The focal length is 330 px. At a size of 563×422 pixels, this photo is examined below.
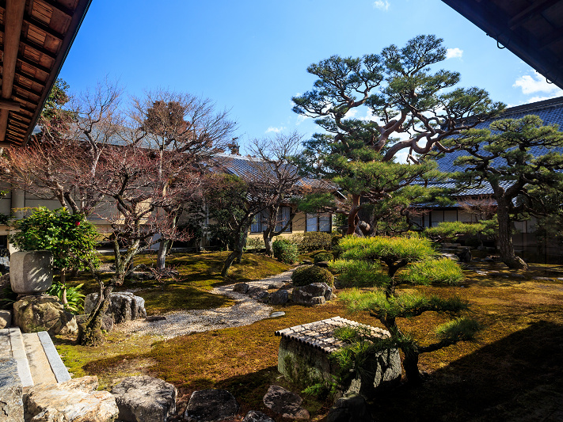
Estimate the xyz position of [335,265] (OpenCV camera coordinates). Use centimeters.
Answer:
(75, 76, 460)

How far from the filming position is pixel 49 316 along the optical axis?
538 cm

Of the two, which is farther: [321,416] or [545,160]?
[545,160]

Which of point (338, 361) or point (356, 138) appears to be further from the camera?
point (356, 138)

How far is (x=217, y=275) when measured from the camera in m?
11.3

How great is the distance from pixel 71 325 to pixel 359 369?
4925mm

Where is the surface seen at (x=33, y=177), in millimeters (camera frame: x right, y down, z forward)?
(-7873, -1059, 10390)

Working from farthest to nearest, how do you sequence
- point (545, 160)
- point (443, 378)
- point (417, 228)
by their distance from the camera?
point (417, 228), point (545, 160), point (443, 378)

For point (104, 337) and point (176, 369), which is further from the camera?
point (104, 337)

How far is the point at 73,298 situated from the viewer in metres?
6.60

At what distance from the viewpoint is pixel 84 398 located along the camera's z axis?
2.79 metres

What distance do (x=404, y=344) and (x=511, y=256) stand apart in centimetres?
1133

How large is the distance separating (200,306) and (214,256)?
5339 mm

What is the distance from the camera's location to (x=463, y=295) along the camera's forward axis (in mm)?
8773

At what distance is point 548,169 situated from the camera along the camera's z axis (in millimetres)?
11256

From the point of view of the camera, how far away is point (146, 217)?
11566 millimetres

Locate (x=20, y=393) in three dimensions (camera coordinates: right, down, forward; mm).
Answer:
(-1653, 1151, 2068)

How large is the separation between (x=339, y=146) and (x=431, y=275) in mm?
8180

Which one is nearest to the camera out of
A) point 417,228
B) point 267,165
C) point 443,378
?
point 443,378

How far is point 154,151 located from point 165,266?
3788 millimetres

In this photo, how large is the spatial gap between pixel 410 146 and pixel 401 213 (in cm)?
321

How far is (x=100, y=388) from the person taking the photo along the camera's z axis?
153 inches

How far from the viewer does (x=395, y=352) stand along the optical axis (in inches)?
164
